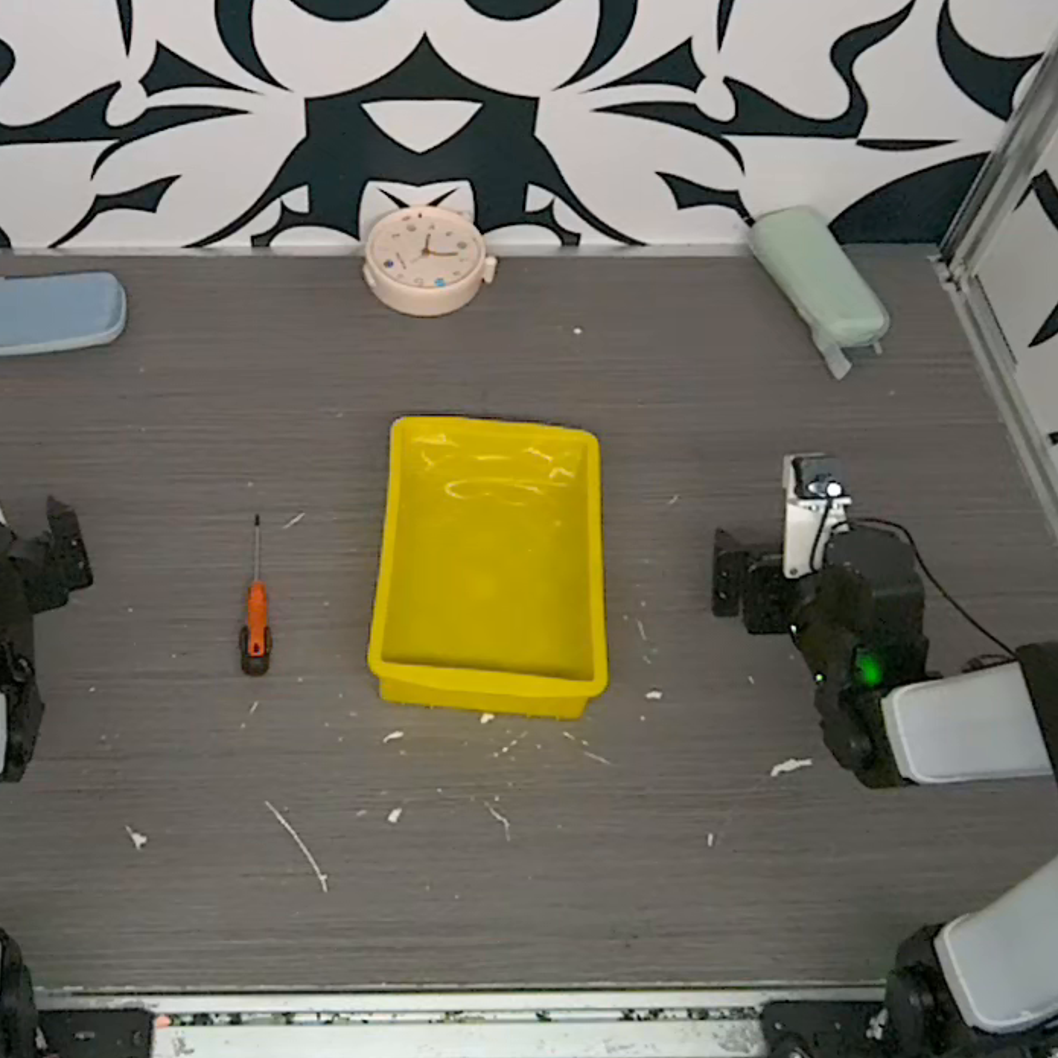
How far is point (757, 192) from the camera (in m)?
1.231
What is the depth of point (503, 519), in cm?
103.8
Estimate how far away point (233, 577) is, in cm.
98.4
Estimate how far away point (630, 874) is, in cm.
84.0
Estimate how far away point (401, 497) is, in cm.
96.3
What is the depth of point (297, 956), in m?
0.804
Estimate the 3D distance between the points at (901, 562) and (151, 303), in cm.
75.4
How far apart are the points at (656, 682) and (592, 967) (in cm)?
22.5
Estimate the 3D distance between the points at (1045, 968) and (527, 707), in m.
0.391
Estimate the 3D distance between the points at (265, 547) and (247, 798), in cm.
21.6
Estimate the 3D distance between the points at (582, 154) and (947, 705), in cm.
68.9
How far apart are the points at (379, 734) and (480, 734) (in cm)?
7.9
